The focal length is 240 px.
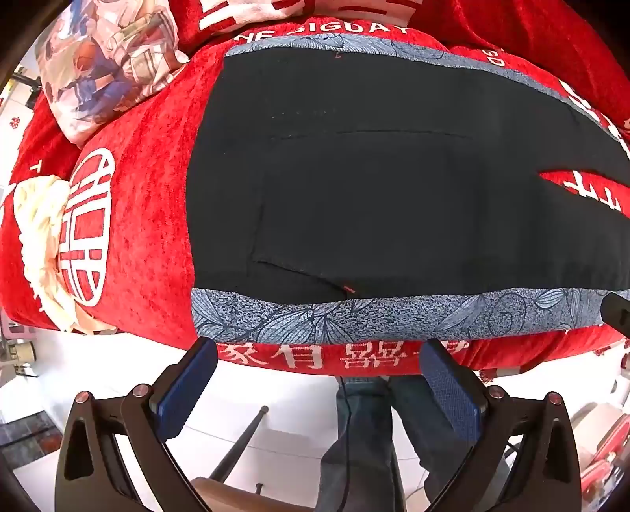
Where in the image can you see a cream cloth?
[39,236]

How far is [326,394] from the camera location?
67.0 cm

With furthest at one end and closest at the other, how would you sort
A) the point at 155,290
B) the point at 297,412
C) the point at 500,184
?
1. the point at 297,412
2. the point at 155,290
3. the point at 500,184

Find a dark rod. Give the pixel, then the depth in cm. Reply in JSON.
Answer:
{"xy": [240, 445], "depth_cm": 52.9}

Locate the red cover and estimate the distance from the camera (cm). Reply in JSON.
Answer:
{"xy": [149, 236], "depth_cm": 23.3}

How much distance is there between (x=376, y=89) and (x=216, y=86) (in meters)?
0.18

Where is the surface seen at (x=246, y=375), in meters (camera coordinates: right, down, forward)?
(-0.230, 0.348, 0.713)

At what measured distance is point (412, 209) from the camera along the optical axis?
187mm

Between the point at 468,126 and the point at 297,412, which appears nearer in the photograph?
the point at 468,126

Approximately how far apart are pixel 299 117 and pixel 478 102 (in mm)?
213

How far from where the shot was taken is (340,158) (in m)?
0.19

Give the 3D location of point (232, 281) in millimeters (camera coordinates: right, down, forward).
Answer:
(-75, 12, 206)

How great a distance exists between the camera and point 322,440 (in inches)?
25.53

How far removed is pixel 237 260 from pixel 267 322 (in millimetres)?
61

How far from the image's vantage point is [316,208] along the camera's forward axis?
0.648 feet

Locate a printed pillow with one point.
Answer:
(106, 67)

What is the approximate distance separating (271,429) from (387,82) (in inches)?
35.78

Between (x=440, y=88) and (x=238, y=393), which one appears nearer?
(x=440, y=88)

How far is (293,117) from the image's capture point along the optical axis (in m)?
0.20

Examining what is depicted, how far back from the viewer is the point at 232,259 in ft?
0.68

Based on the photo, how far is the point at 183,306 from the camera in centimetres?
24.8
